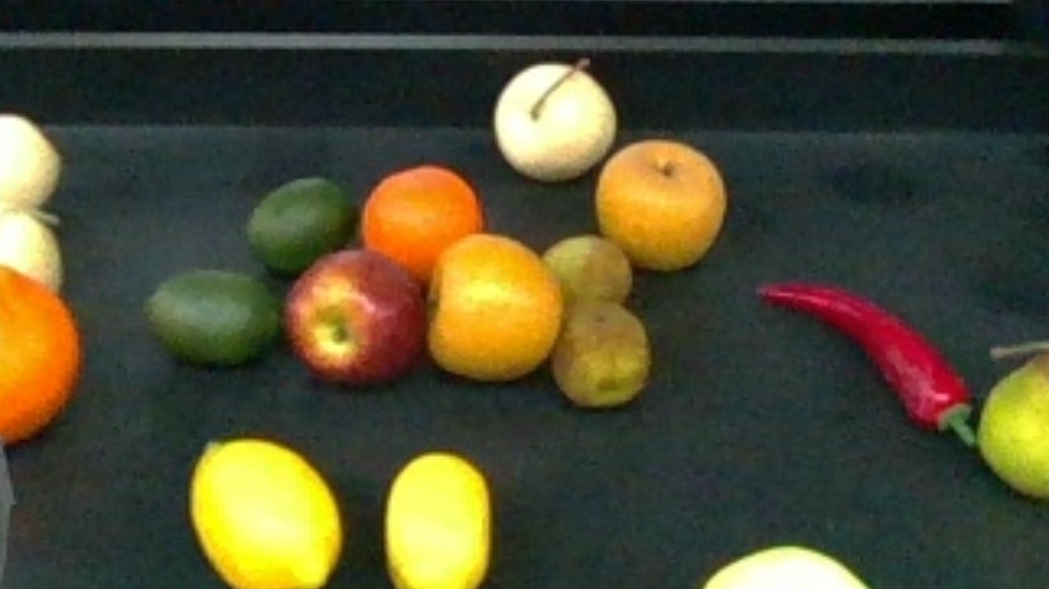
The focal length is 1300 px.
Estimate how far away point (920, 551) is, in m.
0.65
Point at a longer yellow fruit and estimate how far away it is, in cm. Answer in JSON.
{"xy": [441, 525], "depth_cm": 61.1}
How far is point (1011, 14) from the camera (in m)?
1.09
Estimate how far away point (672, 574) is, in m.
0.64
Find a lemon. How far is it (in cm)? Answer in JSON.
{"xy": [262, 519], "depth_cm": 60.8}
